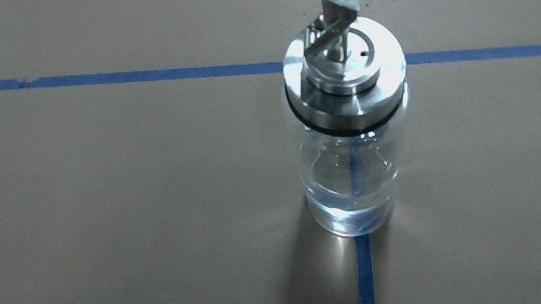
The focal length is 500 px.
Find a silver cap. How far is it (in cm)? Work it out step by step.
Location: (345, 64)
Endpoints: (320, 131), (368, 18)
Apparent size = sqrt((368 - 320)^2 + (131 - 18)^2) = 123 px
Real size: about 5.2 cm
Depth = focal length * real size / apparent size = 500 * 5.2 / 123 = 21.1 cm
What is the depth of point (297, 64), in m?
0.21
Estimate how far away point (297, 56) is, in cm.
21.3
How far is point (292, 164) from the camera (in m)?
0.36
